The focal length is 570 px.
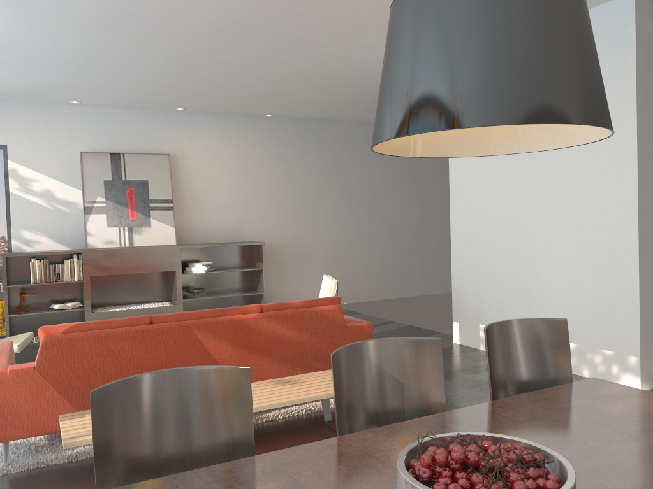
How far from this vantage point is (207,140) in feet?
28.4

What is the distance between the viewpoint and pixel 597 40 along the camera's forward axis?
4.70 meters

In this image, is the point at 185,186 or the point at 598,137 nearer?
the point at 598,137

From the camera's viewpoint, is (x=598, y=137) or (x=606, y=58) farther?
(x=606, y=58)

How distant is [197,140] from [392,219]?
3.75 meters

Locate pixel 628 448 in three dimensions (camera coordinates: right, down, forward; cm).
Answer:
(91, 63, 170)

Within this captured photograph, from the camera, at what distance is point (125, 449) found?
66.1 inches

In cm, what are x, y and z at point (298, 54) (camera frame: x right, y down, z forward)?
(-29, -189, 577)

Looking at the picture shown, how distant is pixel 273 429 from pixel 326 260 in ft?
19.1

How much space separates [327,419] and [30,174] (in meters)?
5.75

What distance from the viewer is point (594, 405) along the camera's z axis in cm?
209

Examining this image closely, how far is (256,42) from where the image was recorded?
5.36m

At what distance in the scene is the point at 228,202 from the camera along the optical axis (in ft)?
29.0

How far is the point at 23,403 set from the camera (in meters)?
3.32

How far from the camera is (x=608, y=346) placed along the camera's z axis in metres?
4.73

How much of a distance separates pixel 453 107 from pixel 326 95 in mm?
6757

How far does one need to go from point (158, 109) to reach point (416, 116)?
772 centimetres

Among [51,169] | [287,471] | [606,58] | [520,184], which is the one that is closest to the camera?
[287,471]

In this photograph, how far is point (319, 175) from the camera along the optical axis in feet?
31.3

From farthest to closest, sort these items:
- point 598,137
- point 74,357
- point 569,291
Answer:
point 569,291, point 74,357, point 598,137

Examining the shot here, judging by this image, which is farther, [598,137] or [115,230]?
[115,230]

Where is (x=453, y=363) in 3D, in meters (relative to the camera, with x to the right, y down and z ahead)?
(1.24, 1.22, 5.55)

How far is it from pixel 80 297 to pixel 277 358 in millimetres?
4741
